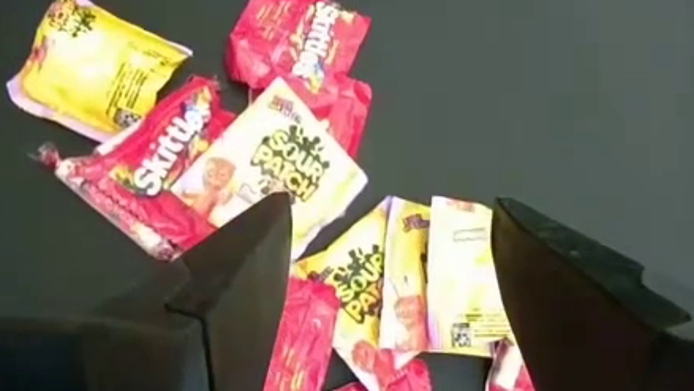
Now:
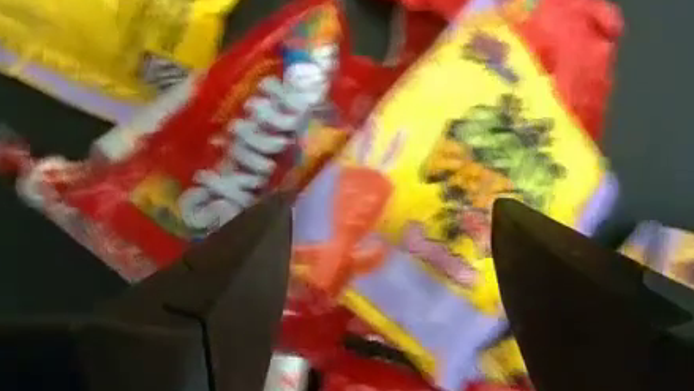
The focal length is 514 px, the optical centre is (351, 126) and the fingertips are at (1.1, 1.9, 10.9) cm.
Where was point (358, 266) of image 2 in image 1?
[218, 203]
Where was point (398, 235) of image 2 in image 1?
[238, 190]
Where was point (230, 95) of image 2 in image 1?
[158, 126]
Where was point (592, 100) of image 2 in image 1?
[354, 132]
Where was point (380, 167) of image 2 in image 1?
[228, 157]
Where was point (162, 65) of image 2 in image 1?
[126, 115]
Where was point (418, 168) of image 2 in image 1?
[248, 159]
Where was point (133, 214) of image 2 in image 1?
[110, 182]
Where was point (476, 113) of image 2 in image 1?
[278, 133]
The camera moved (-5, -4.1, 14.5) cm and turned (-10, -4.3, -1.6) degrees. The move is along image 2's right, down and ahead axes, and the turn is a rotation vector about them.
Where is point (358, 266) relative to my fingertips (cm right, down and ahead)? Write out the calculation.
In image 1: (218, 203)
Lens distortion: small
Corrected for the turn = (218, 203) rotated by (10, 4.3, 1.6) degrees = (259, 109)
Shift in y = 109 - 266 = -157 px
Pixels from centre = 109 - 126 = -17 px
Depth = (focal length * move down - pixels from centre * move ahead) / shift = (514 * (-4.1) - (-17) * 14.5) / (-157) = (-2107.4 - (-246.5)) / (-157) = -1860.9 / (-157) = 11.9 cm
Right of the camera = (x - centre x) * depth / focal length = (358 - 351) * 11.9 / 514 = 0.2 cm
Down from the camera = (y - centre y) * depth / focal length = (266 - 126) * 11.9 / 514 = 3.2 cm
Offset = (right, down, depth) - fingertips = (0.2, 3.2, 11.9) - (1.1, 1.9, 10.9) = (-0.9, 1.3, 1.0) cm
Between the fingers? maybe
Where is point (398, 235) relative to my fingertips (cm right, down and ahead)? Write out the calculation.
In image 1: (238, 190)
Lens distortion: small
Corrected for the turn = (238, 190) rotated by (10, 4.3, 1.6) degrees = (278, 97)
Shift in y = 97 - 235 = -138 px
Pixels from centre = 97 - 126 = -29 px
Depth = (focal length * move down - pixels from centre * move ahead) / shift = (514 * (-4.1) - (-29) * 14.5) / (-138) = (-2107.4 - (-420.5)) / (-138) = -1686.9 / (-138) = 12.2 cm
Right of the camera = (x - centre x) * depth / focal length = (398 - 351) * 12.2 / 514 = 1.1 cm
Down from the camera = (y - centre y) * depth / focal length = (235 - 126) * 12.2 / 514 = 2.6 cm
Offset = (right, down, depth) - fingertips = (1.1, 2.6, 12.2) - (1.1, 1.9, 10.9) = (0.0, 0.7, 1.3) cm
Between the fingers? maybe
